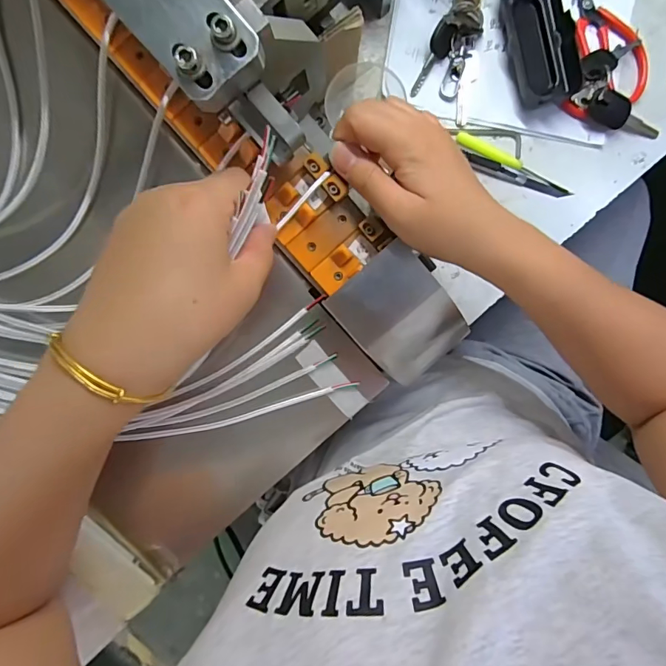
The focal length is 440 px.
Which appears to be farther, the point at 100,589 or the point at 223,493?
the point at 223,493

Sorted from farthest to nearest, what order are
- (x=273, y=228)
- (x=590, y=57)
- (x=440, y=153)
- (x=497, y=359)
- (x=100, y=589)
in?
(x=497, y=359) → (x=590, y=57) → (x=100, y=589) → (x=273, y=228) → (x=440, y=153)

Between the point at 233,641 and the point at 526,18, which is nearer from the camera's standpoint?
the point at 233,641

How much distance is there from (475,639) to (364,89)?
400 mm

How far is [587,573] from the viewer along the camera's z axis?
16.9cm

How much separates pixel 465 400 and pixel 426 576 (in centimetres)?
18.4

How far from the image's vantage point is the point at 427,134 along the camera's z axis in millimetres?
236

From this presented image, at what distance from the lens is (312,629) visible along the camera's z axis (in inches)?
7.36

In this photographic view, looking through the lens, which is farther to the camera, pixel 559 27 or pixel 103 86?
pixel 559 27

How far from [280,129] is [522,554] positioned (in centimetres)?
23.1

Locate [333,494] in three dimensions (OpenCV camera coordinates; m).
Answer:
(0.002, 0.091, 0.253)

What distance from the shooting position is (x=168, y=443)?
407mm

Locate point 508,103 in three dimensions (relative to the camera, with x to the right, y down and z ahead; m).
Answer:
(0.160, -0.208, 0.374)

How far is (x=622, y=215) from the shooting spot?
50.4 centimetres

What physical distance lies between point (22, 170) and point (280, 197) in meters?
0.161

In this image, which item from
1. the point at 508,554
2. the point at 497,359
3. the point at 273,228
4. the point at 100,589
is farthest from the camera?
the point at 497,359

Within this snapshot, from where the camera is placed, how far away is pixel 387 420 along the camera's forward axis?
1.197 feet

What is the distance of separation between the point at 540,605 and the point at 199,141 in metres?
0.294

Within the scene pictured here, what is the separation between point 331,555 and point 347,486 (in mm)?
49

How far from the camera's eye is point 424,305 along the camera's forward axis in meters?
0.272

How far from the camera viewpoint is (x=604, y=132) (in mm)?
374

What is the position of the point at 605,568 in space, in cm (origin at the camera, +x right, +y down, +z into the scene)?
(10.6, 9.1, 16.6)

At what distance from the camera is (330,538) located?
222mm
